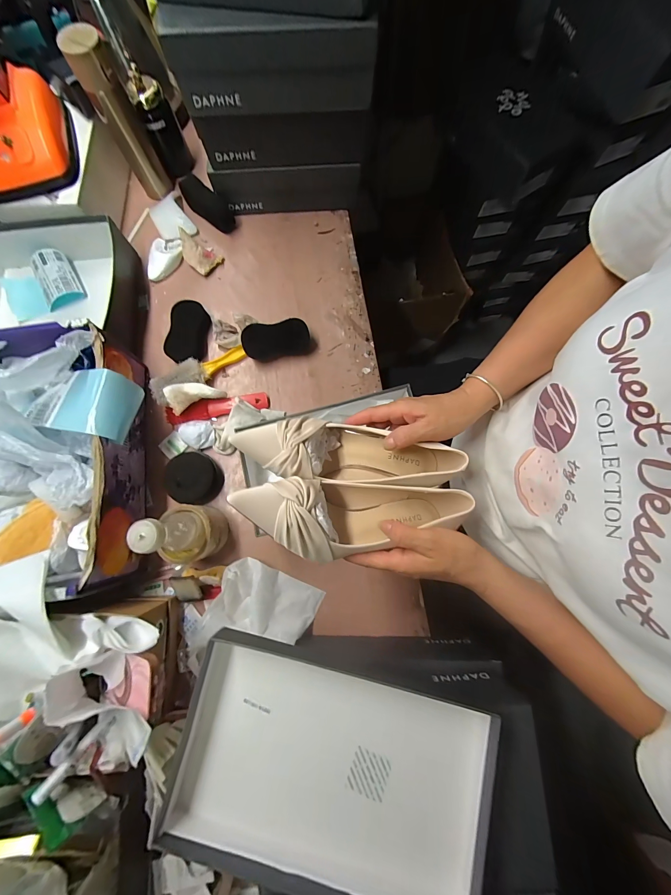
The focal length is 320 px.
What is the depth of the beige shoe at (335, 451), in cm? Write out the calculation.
Edge pixels: (231, 442), (468, 460)
True size across the line of sight ≈ 26.8 cm
Apparent size = √((468 - 231)² + (460 - 442)²) = 238 px
Depth = focal length × true size / apparent size = 320 × 26.8 / 238 = 36.0 cm
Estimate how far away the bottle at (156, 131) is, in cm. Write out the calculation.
Edge pixels: (132, 67), (186, 176)
True size across the line of sight ≈ 24.9 cm
Apparent size = √((186 - 132)² + (176 - 67)²) = 122 px
Depth = focal length × true size / apparent size = 320 × 24.9 / 122 = 65.3 cm
